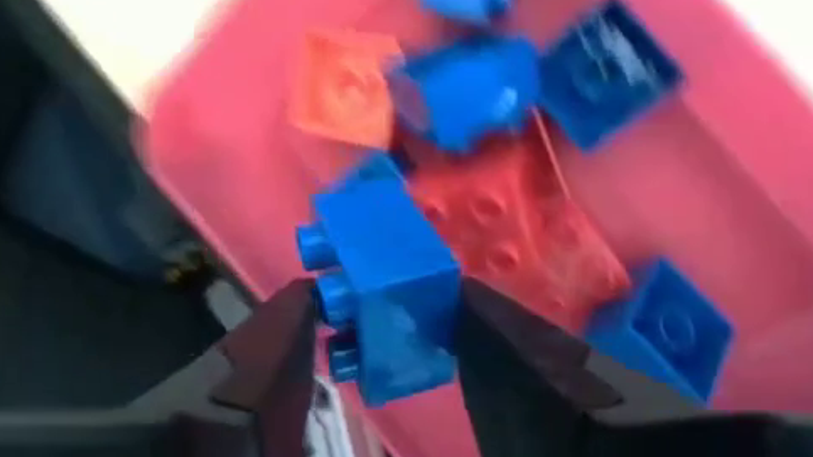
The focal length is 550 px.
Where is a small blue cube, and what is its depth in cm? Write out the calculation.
Position in the image: (660, 329)
Opposite edges: (623, 300), (722, 358)
Span in the image = sqrt((722 - 623)**2 + (358 - 300)**2) = 115 px
Physical span ~ 3.1 cm
Depth = focal length * physical span / span in the image = 550 * 3.1 / 115 = 14.8 cm
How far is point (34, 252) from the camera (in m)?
0.652
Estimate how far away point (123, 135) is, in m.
0.237
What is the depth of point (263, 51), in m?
0.164
